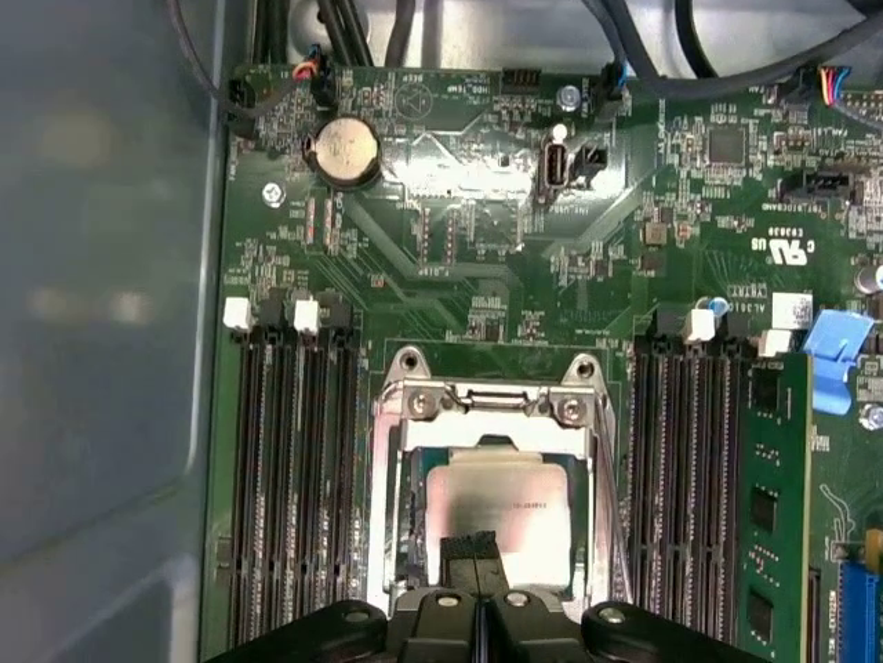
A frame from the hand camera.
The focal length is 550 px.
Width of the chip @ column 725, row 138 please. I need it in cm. Around 1.1 cm
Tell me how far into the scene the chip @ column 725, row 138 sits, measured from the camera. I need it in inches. Around 7.0 in
